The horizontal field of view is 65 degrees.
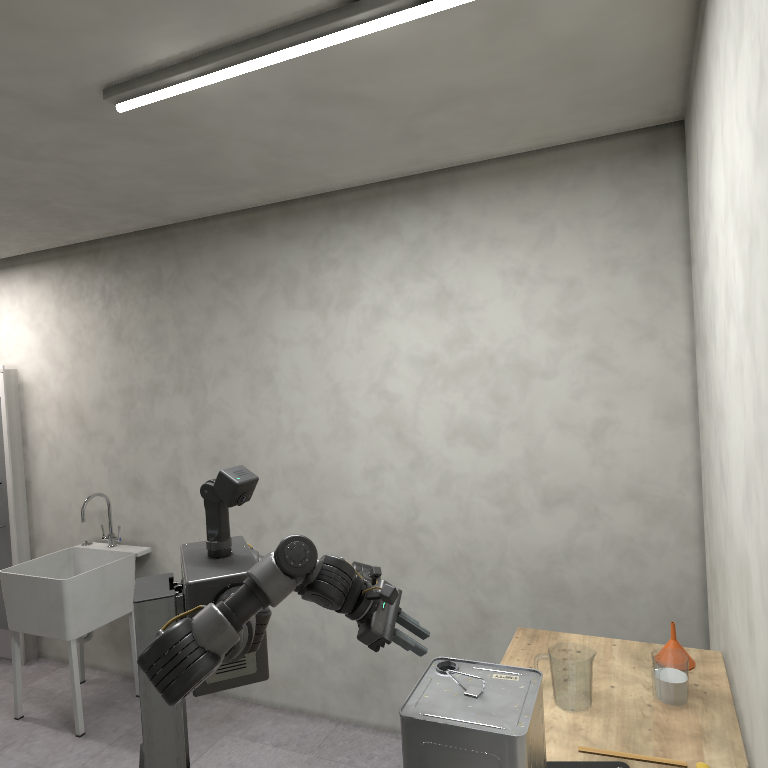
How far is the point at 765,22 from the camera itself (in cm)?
82.4

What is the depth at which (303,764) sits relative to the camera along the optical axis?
285.9 cm

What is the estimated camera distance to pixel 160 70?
178.9 centimetres

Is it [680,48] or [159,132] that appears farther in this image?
[159,132]

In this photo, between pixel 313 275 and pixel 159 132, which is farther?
pixel 313 275

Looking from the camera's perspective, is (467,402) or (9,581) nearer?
(467,402)

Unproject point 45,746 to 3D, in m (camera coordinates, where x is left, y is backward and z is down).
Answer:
(1.772, -3.126, 1.898)

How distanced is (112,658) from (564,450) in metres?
3.21

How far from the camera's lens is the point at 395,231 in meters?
2.95

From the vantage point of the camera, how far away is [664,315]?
247.3cm

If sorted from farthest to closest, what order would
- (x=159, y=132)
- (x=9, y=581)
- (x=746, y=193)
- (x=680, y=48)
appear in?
(x=9, y=581), (x=159, y=132), (x=680, y=48), (x=746, y=193)

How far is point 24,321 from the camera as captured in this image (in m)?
4.09

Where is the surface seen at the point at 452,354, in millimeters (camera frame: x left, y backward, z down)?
(-327, -2854, -141)

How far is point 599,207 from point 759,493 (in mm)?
1788

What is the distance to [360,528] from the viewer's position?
3.10 metres

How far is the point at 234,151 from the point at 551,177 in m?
1.37

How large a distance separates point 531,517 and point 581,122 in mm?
1695

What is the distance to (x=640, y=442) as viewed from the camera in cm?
253.1

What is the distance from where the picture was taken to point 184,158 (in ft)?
8.25

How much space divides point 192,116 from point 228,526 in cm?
146.7

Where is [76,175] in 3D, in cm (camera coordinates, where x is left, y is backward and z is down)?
(136.0, -264.1, -92.2)

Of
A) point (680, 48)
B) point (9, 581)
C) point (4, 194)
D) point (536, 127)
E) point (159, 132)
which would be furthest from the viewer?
point (9, 581)

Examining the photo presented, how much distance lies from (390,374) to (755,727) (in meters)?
2.04
